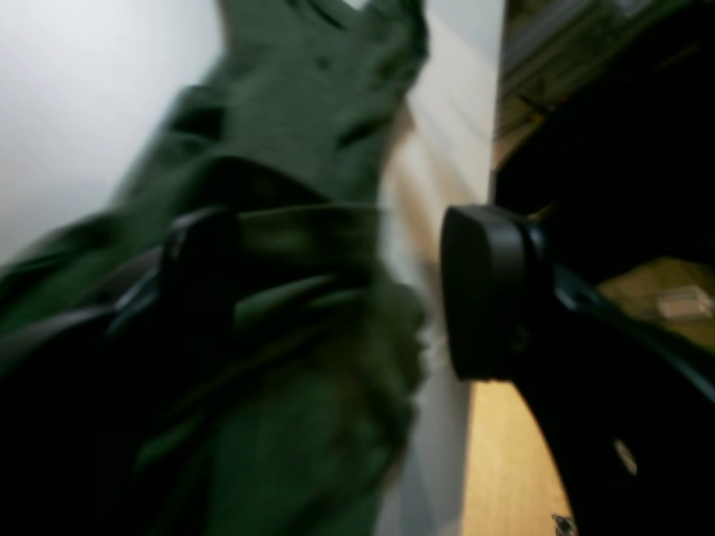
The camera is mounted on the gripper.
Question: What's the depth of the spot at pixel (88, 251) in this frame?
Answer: 172 millimeters

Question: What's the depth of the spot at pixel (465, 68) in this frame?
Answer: 419 millimeters

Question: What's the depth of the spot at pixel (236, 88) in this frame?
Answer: 233 millimeters

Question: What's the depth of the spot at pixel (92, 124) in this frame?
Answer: 195 millimeters

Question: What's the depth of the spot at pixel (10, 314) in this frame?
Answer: 152 millimeters

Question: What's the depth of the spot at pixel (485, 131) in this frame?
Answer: 402 millimeters

